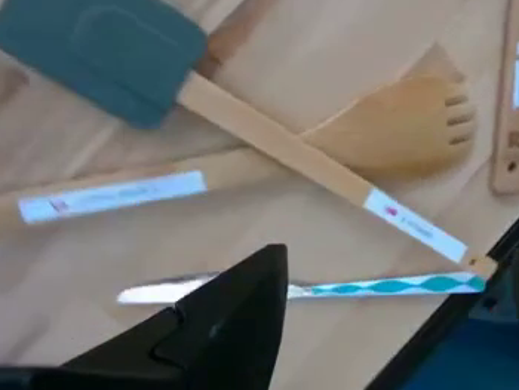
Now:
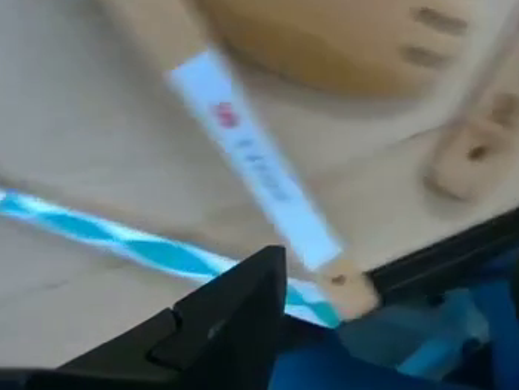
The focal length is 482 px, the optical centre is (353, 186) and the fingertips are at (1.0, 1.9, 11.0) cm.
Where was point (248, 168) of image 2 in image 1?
[409, 228]
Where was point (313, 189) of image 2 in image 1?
[440, 223]
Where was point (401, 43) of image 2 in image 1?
[448, 139]
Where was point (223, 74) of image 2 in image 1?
[383, 194]
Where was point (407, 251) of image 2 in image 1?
[503, 232]
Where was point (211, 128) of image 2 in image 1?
[388, 219]
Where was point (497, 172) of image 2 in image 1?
out of view
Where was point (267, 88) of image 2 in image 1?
[403, 189]
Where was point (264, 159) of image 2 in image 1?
[414, 221]
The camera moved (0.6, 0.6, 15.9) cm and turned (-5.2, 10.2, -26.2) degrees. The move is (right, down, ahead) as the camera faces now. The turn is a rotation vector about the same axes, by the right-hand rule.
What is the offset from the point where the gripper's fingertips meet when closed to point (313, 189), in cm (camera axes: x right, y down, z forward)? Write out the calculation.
In image 1: (440, 223)
Lens distortion: small
Without the rotation = (440, 223) rotated by (5.2, -10.2, 26.2) degrees = (341, 195)
Disparity in x = 341 - 313 = 28 px
Pixels from centre = 341 - 353 = -12 px
Depth = (focal length · move right - pixels from centre · move ahead) / disparity = (482 · 0.6 - (-12) · 15.9) / 28 = (289.2 - (-190.8)) / 28 = 480 / 28 = 17.1 cm
Right of the camera = (x - centre x) · depth / focal length = (313 - 353) · 17.1 / 482 = -1.4 cm
Down from the camera = (y - centre y) · depth / focal length = (189 - 186) · 17.1 / 482 = 0.1 cm
Offset = (right, down, depth) - fingertips = (-1.4, 0.1, 17.1) - (1.0, 1.9, 11.0) = (-2.4, -1.8, 6.1) cm
Between the fingers? no
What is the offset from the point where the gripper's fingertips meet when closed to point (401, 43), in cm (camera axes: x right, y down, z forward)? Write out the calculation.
In image 1: (448, 139)
Lens distortion: small
Without the rotation = (448, 139) rotated by (5.2, -10.2, 26.2) degrees = (385, 125)
Disparity in y = 125 - 43 = 82 px
Pixels from centre = 125 - 186 = -61 px
Depth = (focal length · move down - pixels from centre · move ahead) / disparity = (482 · 0.6 - (-61) · 15.9) / 82 = (289.2 - (-969.9)) / 82 = 1259.1 / 82 = 15.4 cm
Right of the camera = (x - centre x) · depth / focal length = (401 - 353) · 15.4 / 482 = 1.5 cm
Down from the camera = (y - centre y) · depth / focal length = (43 - 186) · 15.4 / 482 = -4.6 cm
Offset = (right, down, depth) - fingertips = (1.5, -4.6, 15.4) - (1.0, 1.9, 11.0) = (0.5, -6.5, 4.4) cm
Between the fingers? no
